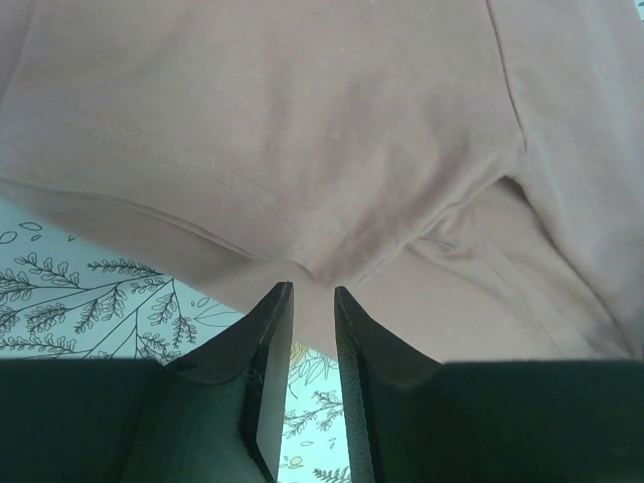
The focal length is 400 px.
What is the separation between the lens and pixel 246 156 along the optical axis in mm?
166

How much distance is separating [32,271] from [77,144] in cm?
5.2

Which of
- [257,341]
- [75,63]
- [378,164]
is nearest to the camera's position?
[257,341]

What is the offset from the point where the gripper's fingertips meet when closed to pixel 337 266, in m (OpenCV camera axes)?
(0.013, -0.007, 0.052)

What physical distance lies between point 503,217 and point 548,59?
87mm

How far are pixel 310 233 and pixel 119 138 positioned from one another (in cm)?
8.9

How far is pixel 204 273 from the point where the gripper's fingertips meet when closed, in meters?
0.053

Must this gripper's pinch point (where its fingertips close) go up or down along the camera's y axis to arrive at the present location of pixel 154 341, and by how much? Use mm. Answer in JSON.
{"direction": "down", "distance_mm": 26}

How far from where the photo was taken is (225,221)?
0.170 metres

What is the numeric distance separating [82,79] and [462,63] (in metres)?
0.164

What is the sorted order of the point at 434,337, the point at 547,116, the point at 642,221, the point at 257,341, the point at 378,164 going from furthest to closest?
the point at 642,221
the point at 434,337
the point at 547,116
the point at 378,164
the point at 257,341

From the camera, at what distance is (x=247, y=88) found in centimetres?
15.6

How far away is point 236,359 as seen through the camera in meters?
0.078

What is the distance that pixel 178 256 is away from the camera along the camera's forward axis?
0.168 meters

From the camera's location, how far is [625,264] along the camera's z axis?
0.297 m

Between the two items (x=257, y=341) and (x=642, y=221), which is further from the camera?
(x=642, y=221)

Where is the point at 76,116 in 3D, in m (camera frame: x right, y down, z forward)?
(-0.084, -0.046, 0.138)

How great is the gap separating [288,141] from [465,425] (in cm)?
15.4

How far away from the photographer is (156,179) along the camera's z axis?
6.10 inches

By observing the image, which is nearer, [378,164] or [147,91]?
[147,91]

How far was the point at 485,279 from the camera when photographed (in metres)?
0.246

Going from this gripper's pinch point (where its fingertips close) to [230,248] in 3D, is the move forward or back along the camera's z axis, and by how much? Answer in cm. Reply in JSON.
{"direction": "forward", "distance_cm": 2.6}

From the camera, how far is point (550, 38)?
0.201m

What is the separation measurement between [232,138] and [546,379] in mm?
150

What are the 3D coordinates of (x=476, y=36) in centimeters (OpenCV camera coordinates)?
(7.7, -9.9, 18.6)

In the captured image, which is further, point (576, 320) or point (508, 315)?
point (576, 320)

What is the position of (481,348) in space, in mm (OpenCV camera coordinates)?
(117, 72, 273)
